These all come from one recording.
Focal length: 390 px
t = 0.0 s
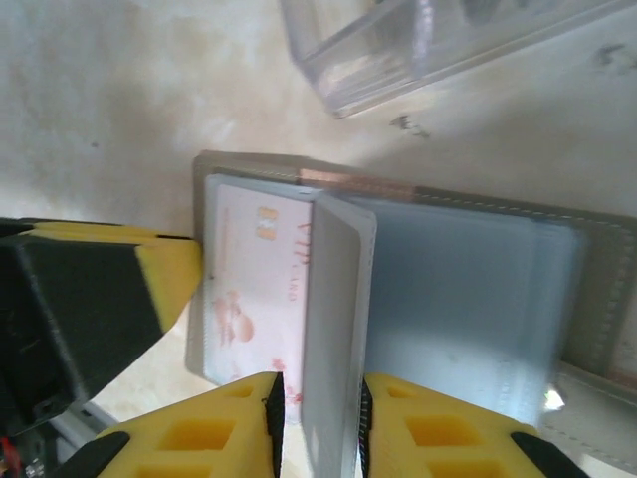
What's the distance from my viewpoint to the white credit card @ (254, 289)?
It's roughly 6.1 inches from the lens.

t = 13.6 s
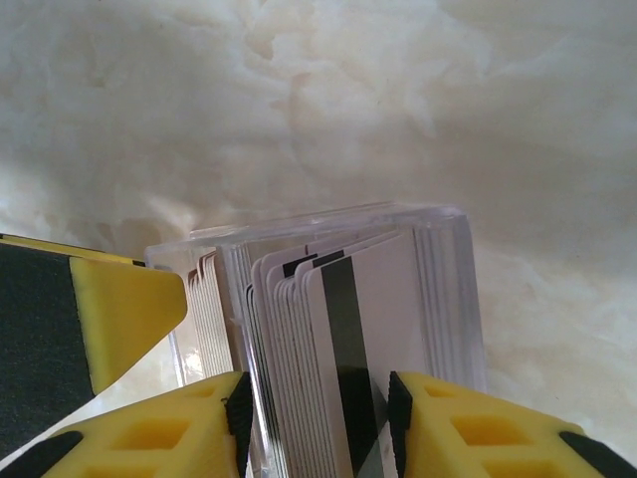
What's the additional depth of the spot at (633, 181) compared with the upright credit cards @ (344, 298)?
Around 0.9 inches, I think.

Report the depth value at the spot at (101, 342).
Somewhere near 3.9 inches.

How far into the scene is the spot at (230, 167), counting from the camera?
About 6.5 inches.

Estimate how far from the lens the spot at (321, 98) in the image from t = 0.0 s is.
5.4 inches or so.

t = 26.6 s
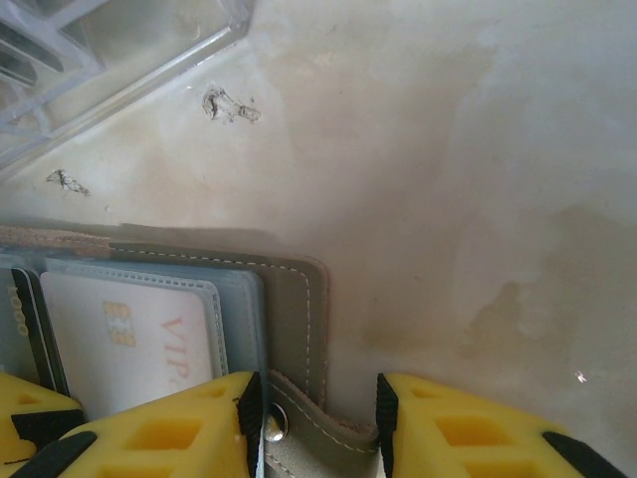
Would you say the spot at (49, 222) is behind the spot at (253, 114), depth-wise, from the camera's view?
yes

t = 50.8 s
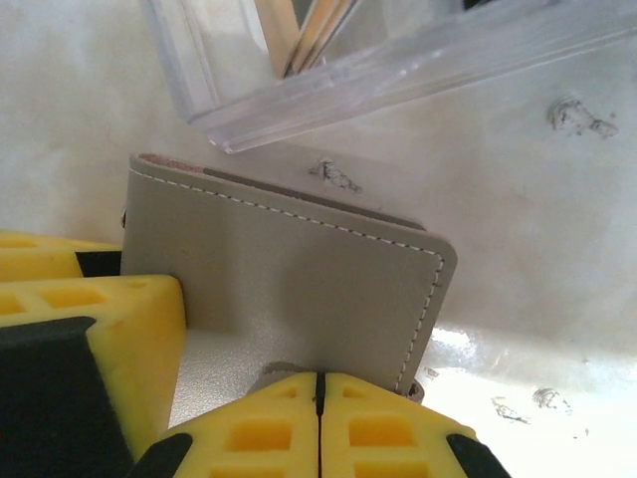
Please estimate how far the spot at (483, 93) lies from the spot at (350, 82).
Just about 1.1 inches.

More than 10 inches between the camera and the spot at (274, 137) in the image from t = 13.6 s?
no

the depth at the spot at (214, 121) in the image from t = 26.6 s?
It's about 3.5 inches away.

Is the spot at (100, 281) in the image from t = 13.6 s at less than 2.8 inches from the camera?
no

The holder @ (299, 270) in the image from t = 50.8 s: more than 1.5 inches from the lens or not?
yes

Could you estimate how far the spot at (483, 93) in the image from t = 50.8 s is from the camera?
It's roughly 3.3 inches from the lens.

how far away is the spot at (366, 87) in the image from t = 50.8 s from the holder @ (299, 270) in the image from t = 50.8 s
Just about 1.7 inches.

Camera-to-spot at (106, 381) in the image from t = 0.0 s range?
Looks like 5.3 inches.

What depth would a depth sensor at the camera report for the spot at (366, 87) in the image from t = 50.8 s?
3.4 inches.

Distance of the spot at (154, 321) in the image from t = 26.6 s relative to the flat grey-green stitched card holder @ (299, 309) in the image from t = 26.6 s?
1.4 inches or so.

